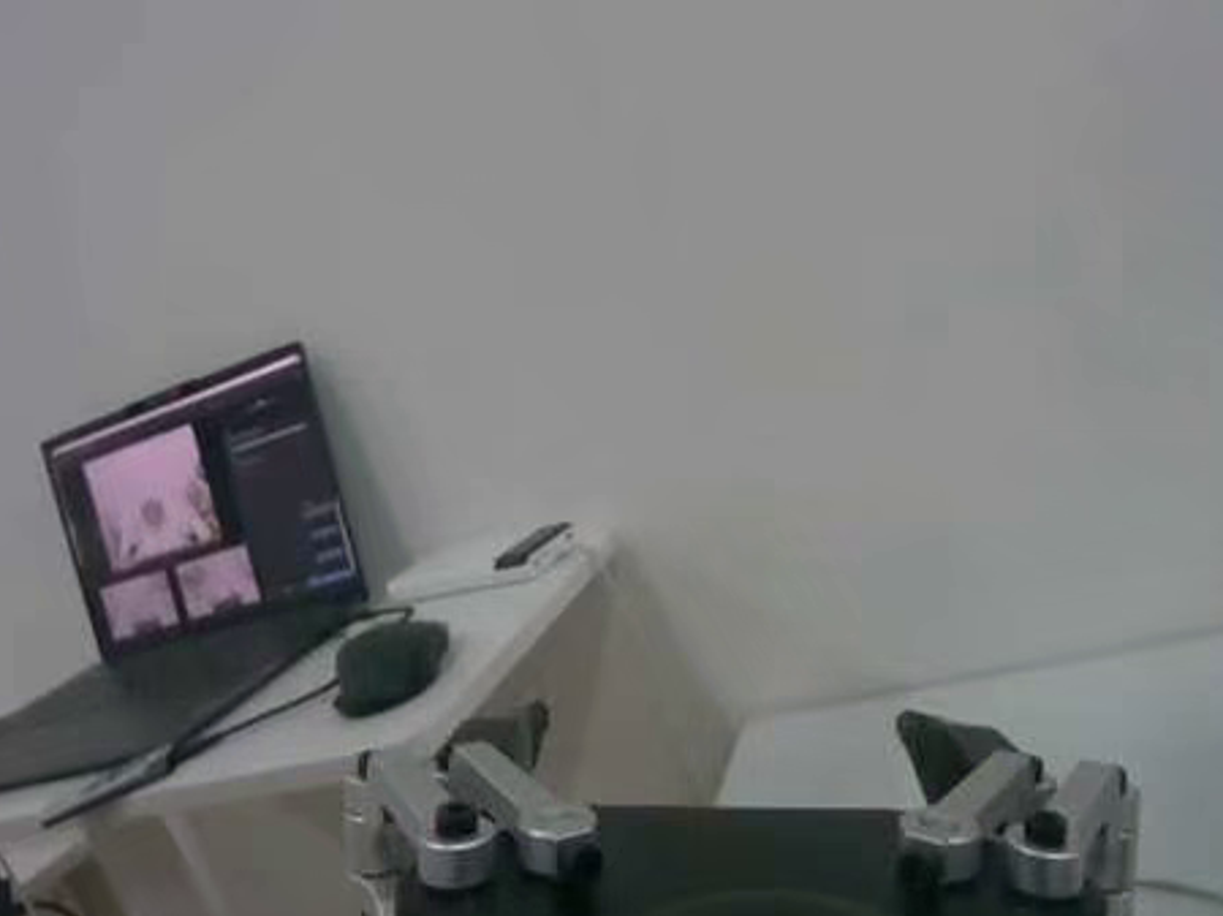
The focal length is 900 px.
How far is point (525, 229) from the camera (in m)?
0.761
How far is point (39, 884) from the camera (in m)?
1.077
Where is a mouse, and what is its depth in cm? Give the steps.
Position in the image: (390, 659)
Endpoints: (337, 677), (441, 656)
Apparent span = sqrt((441 - 337)**2 + (677 - 656)**2) = 106 px
True span ~ 6.5 cm
Distance from the camera = focal length * true span / apparent span = 900 * 6.5 / 106 = 55.2 cm
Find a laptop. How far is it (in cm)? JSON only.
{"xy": [194, 479], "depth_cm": 89.2}
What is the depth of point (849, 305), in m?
0.708
